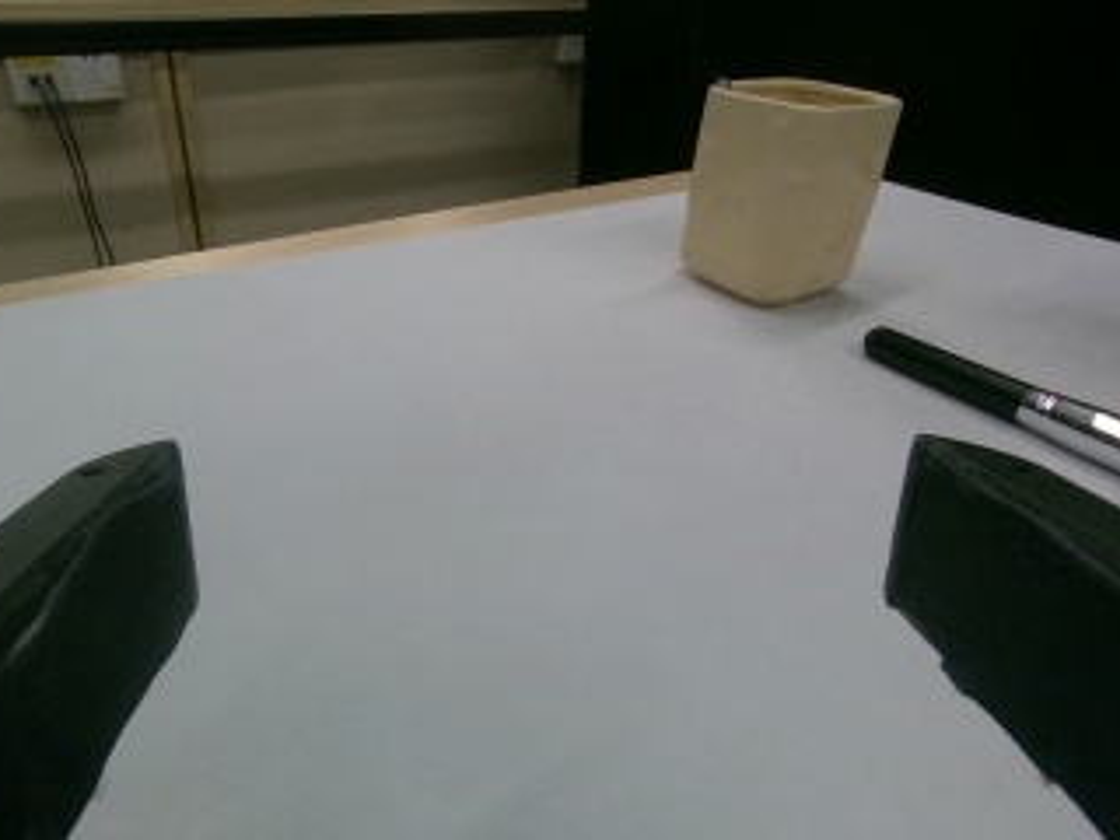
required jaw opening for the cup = 10.0 cm.
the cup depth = 38.8 cm.
